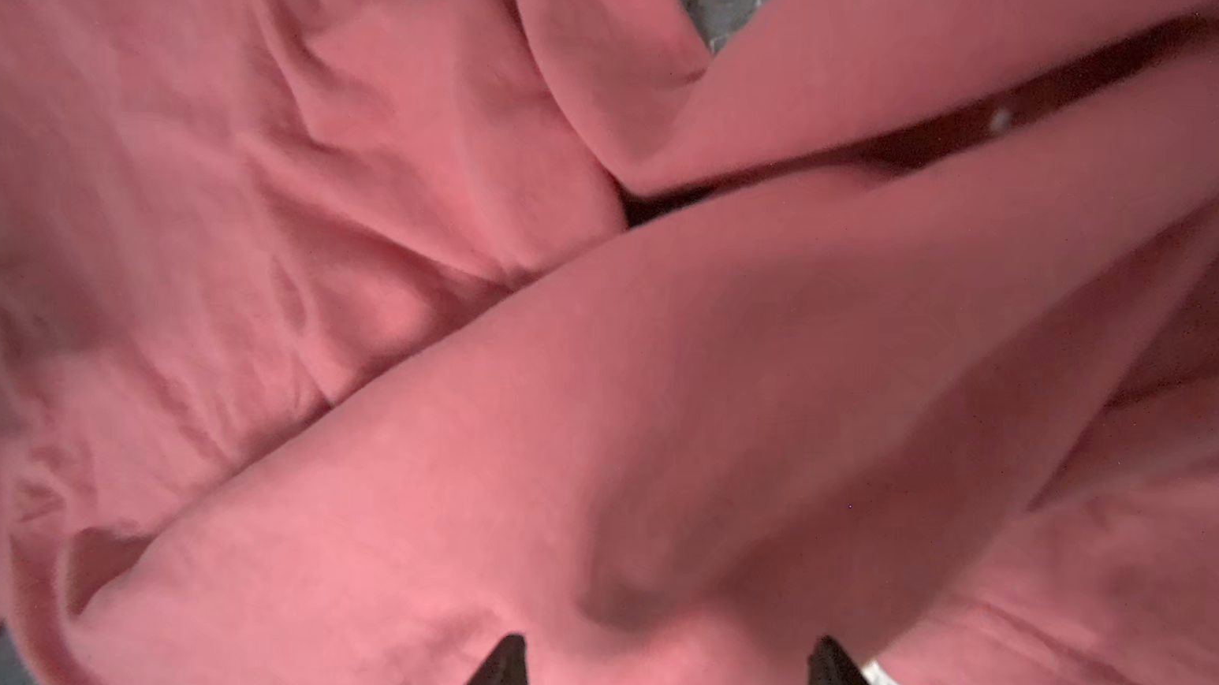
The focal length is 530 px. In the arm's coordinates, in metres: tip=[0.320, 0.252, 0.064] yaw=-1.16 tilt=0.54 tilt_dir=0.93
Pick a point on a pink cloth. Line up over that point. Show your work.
Pink cloth: at (1146, 433)
Going straight down, the gripper lands at: (720, 552)
Error right in the image ≈ 0.095 m
Error up in the image ≈ 0.034 m
Image right, in the arm's axes = (cos(yaw), sin(yaw)) = (cos(-1.16), sin(-1.16)) = (0.399, -0.917)
Image up, in the arm's axes = (-sin(yaw), cos(yaw)) = (0.917, 0.399)
Move = error right × image right + error up × image up = 0.095 × (0.399, -0.917) + 0.034 × (0.917, 0.399) = (0.069, -0.074) m
New position = tip + move = (0.320, 0.252) + (0.069, -0.074) = (0.389, 0.178) m
Length of the move = √(0.069² + (-0.074)²) = 0.101 m
Lined up before the move (within 0.02 m)? 0.101 ≥ 0.02, so no
